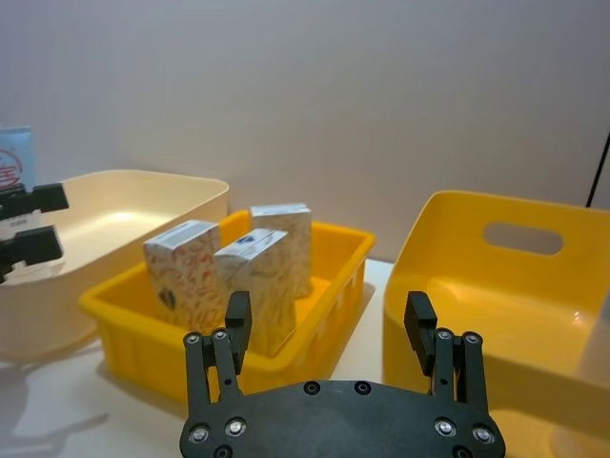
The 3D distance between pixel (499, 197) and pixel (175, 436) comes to 38.5 cm.
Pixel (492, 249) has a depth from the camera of 42.7 cm.
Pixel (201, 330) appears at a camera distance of 33.7 cm.
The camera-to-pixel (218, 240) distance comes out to 34.8 cm.
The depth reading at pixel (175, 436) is 26.0 cm.
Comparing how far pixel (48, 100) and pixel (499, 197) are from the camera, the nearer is pixel (499, 197).
